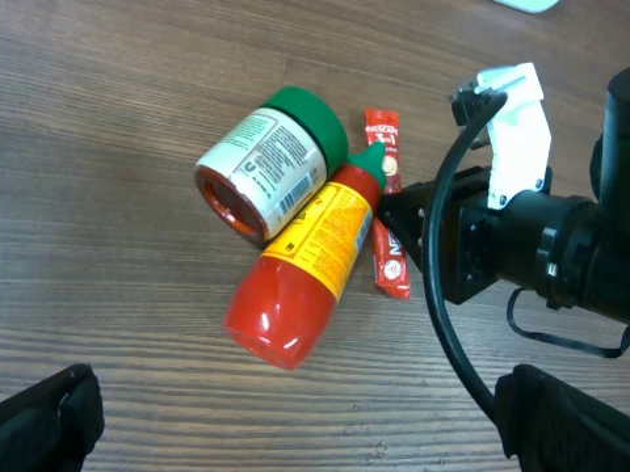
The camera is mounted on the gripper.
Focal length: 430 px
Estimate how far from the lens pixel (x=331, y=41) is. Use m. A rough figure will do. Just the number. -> 0.35
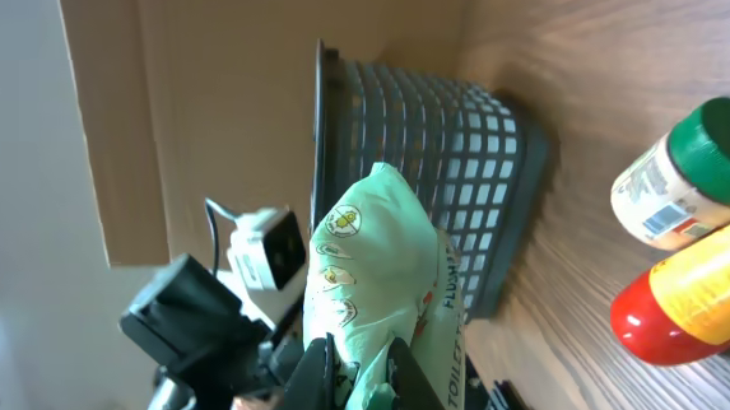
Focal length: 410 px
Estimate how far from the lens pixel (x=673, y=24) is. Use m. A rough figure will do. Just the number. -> 0.33
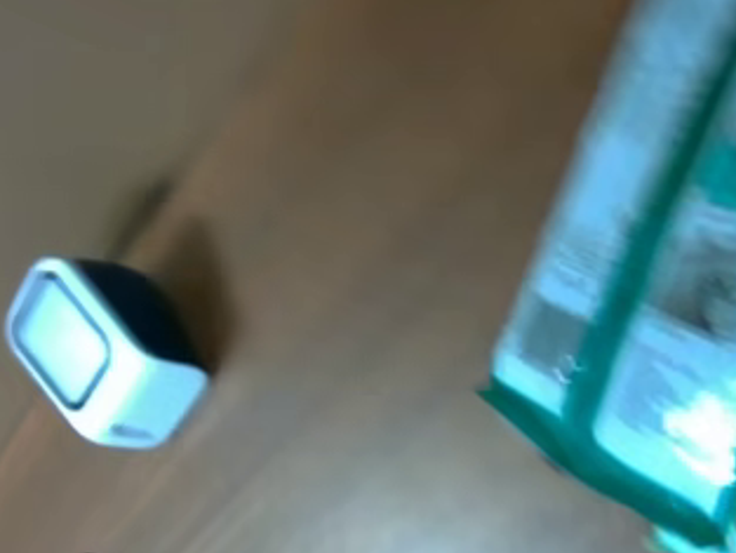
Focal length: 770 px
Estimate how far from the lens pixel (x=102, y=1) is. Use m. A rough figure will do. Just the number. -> 0.47
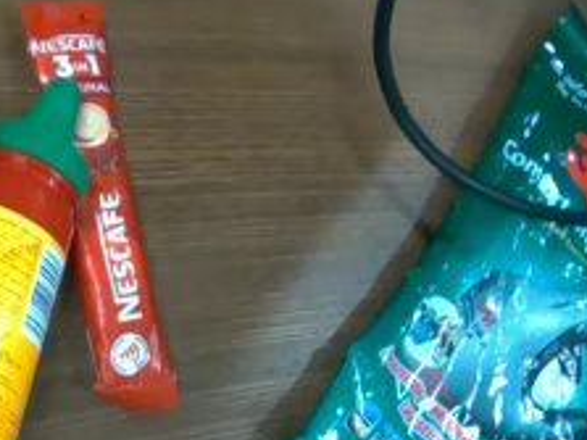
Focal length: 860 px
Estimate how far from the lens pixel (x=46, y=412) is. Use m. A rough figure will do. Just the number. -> 0.28
